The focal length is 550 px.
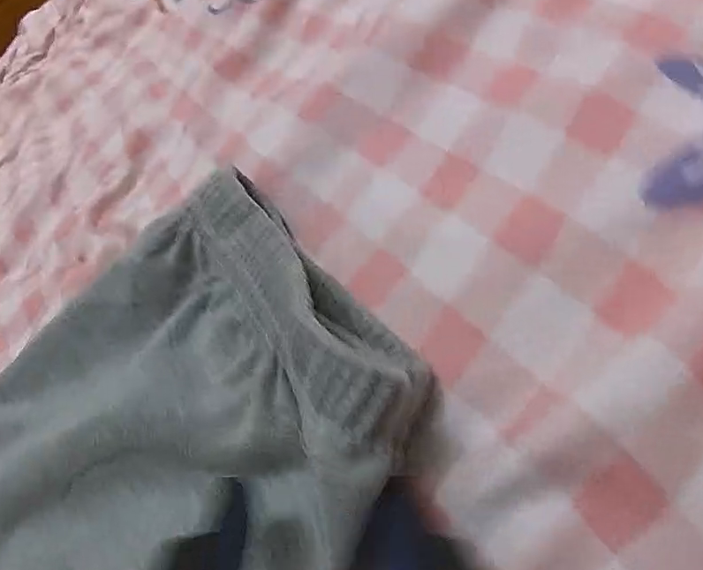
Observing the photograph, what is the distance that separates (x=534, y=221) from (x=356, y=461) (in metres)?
0.077

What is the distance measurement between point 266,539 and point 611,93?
150mm

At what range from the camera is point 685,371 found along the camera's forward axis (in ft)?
0.313

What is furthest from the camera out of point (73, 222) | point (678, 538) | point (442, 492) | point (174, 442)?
point (73, 222)

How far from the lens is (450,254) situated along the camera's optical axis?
151 mm

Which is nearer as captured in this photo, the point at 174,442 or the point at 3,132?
the point at 174,442

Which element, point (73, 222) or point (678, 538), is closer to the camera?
point (678, 538)

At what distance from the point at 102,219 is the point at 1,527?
6.70 inches

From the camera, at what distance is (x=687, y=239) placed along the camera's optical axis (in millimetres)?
108

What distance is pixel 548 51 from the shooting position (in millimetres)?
152

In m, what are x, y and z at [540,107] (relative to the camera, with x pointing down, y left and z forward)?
(-0.053, -0.056, 0.148)

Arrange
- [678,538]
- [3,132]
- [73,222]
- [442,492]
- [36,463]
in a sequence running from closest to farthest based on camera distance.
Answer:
[678,538] → [442,492] → [36,463] → [73,222] → [3,132]

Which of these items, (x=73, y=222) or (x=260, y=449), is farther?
(x=73, y=222)

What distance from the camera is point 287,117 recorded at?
21.9 cm

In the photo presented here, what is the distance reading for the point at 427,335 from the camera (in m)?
0.145

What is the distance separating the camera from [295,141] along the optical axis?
211 mm

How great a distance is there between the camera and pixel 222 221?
0.173 meters

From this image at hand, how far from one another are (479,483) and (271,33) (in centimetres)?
24.3

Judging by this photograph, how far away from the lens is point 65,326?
200 mm

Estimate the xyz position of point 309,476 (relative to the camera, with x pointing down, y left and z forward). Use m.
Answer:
(0.046, 0.010, 0.126)

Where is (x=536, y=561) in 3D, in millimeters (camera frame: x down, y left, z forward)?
(55, -39, 96)

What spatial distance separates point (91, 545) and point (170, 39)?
31.8 centimetres

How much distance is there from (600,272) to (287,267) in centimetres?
8.3
